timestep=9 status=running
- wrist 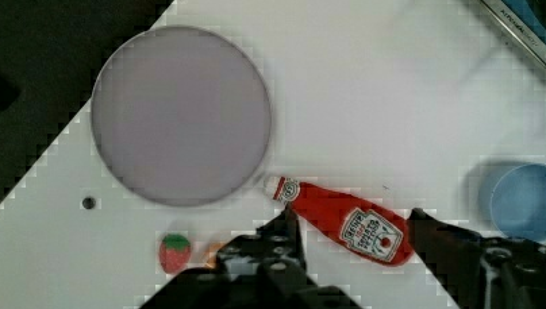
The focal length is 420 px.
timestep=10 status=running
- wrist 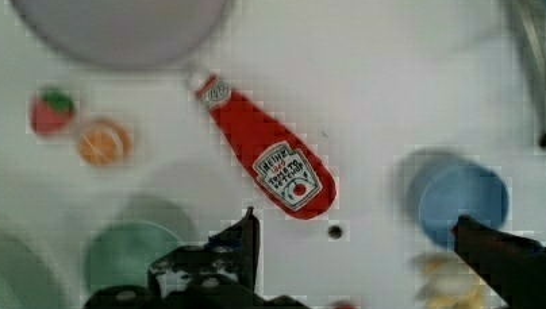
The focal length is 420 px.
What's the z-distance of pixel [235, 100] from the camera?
It's roughly 43.5 centimetres from the lens.
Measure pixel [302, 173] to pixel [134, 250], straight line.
20.6 centimetres or so.
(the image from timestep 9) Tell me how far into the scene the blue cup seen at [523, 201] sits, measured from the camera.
The camera is 60.2 centimetres from the blue cup seen at [523, 201].
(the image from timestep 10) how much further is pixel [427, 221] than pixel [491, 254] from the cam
31.5 centimetres more distance.
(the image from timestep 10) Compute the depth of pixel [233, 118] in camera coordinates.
Looks like 43.5 centimetres.
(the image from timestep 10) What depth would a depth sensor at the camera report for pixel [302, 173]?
Roughly 42.6 centimetres from the viewpoint.
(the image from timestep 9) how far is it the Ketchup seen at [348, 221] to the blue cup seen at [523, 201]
Approximately 26.6 centimetres.
